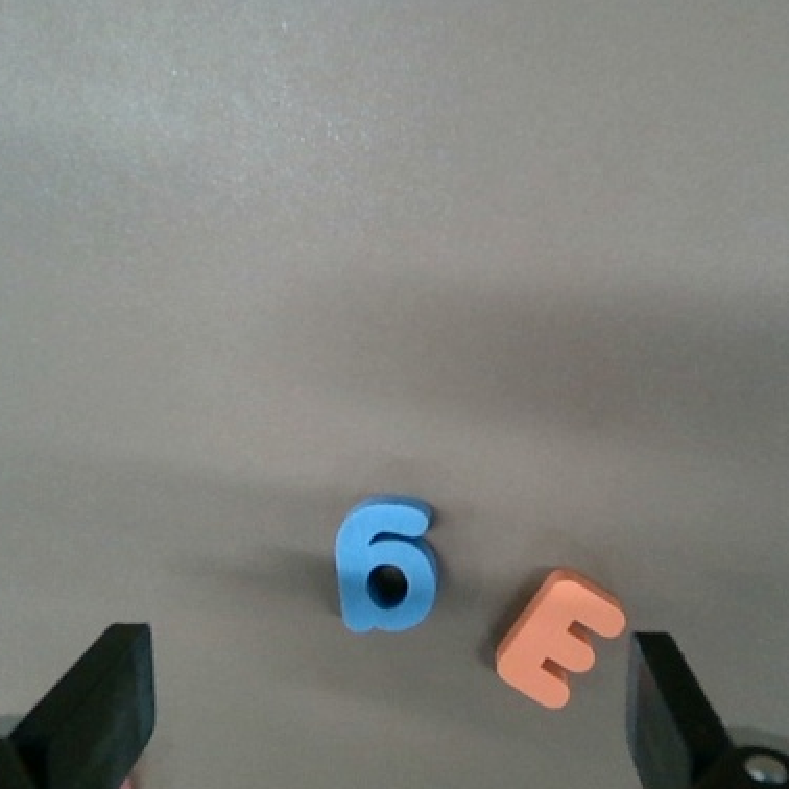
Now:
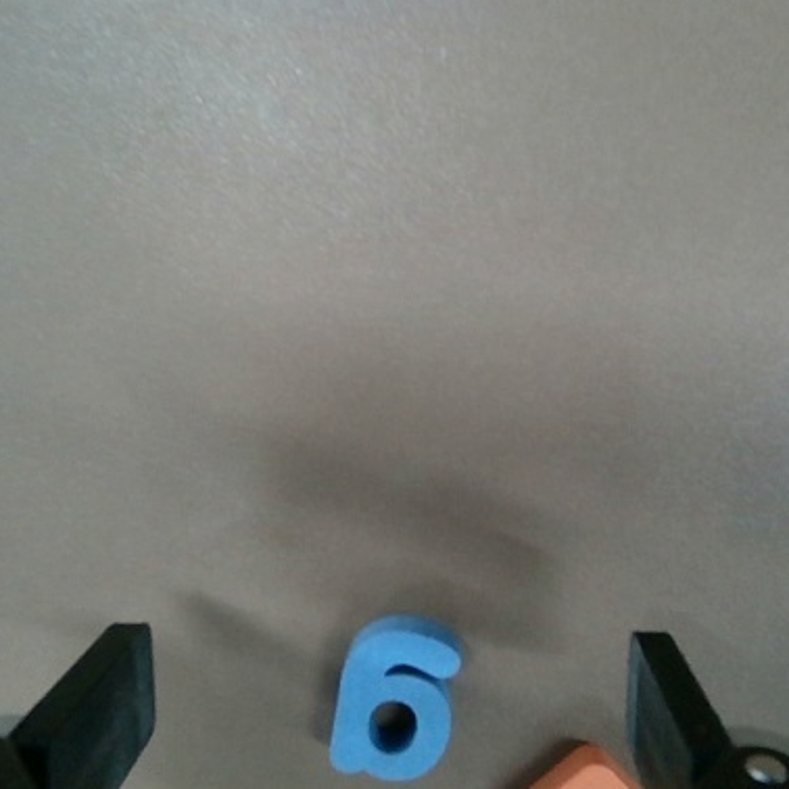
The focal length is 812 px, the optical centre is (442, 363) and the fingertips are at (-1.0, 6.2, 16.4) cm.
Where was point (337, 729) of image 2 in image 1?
[343, 598]
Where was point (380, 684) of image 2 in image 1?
[367, 552]
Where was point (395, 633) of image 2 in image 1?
[369, 508]
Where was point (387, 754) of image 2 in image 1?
[389, 609]
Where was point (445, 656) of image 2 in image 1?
[415, 518]
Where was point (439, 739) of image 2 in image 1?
[428, 587]
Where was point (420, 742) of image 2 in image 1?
[412, 592]
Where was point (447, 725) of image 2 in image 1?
[431, 574]
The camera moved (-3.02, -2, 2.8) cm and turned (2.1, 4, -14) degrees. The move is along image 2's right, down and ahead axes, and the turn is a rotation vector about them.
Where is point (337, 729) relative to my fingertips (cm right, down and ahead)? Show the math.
Match in image 1: (343, 598)
Lens distortion: small
With the camera's turn undone = (343, 598) rotated by (-2.1, -4, 14) degrees = (225, 595)
Shift in y = 595 - 729 = -134 px
Pixels from centre = 595 - 363 = 232 px
Depth = (focal length * move down - pixels from centre * move ahead) / shift = (812 * (-2) - 232 * 2.8) / (-134) = (-1624 - 649.6) / (-134) = -2273.6 / (-134) = 17.0 cm
Right of the camera = (x - centre x) * depth / focal length = (337 - 442) * 17.0 / 812 = -2.2 cm
Down from the camera = (y - centre y) * depth / focal length = (729 - 363) * 17.0 / 812 = 7.7 cm
Offset = (right, down, depth) - fingertips = (-2.2, 7.7, 17.0) - (-1.0, 6.2, 16.4) = (-1.2, 1.5, 0.6) cm
Would the fingertips close on that exact spot? maybe
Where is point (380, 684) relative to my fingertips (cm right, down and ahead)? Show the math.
Match in image 1: (367, 552)
Lens distortion: small
With the camera's turn undone = (367, 552) rotated by (-2.1, -4, 14) degrees = (261, 554)
Shift in y = 554 - 684 = -130 px
Pixels from centre = 554 - 363 = 191 px
Depth = (focal length * move down - pixels from centre * move ahead) / shift = (812 * (-2) - 191 * 2.8) / (-130) = (-1624 - 534.8) / (-130) = -2158.8 / (-130) = 16.6 cm
Right of the camera = (x - centre x) * depth / focal length = (380 - 442) * 16.6 / 812 = -1.3 cm
Down from the camera = (y - centre y) * depth / focal length = (684 - 363) * 16.6 / 812 = 6.6 cm
Offset = (right, down, depth) - fingertips = (-1.3, 6.6, 16.6) - (-1.0, 6.2, 16.4) = (-0.3, 0.4, 0.2) cm
Would the fingertips close on that exact spot? yes
